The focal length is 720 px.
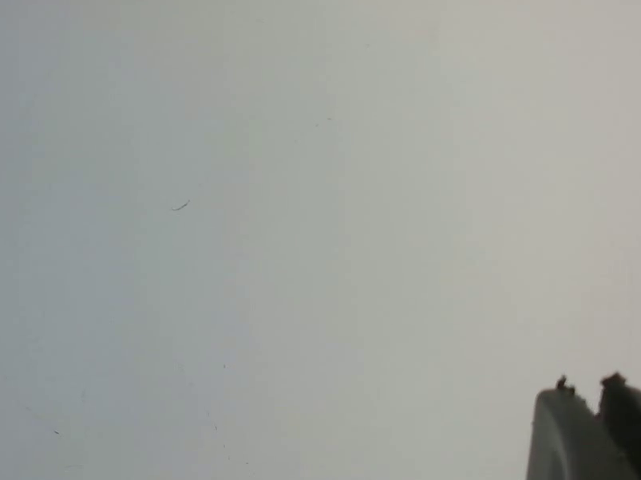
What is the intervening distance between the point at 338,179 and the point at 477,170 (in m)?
0.15

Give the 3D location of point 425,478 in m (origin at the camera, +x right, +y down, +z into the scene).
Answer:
(0.123, 0.279, 0.842)

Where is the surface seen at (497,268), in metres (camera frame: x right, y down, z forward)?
(0.198, 0.032, 0.815)

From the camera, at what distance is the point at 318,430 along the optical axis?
2.782ft

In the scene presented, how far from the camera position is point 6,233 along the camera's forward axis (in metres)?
0.86

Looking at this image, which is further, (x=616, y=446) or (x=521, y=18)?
(x=521, y=18)

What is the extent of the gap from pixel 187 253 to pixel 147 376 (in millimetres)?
158

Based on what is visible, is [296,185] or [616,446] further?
[296,185]

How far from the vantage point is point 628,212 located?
2.625 ft

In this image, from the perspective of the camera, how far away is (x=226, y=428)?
85.7 centimetres

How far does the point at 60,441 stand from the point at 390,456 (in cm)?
40.2

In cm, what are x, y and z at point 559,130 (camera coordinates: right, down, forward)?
(26.0, -11.9, 80.1)

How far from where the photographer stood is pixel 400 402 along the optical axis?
0.84 m

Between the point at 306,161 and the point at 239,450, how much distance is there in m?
0.35

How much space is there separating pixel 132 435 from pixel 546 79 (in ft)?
2.07

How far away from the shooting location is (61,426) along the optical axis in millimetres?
873

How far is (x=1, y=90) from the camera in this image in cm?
84.5

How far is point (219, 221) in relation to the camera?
2.746 feet

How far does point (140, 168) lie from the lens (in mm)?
840

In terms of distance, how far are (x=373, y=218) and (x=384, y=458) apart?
0.28m

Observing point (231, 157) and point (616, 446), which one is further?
point (231, 157)
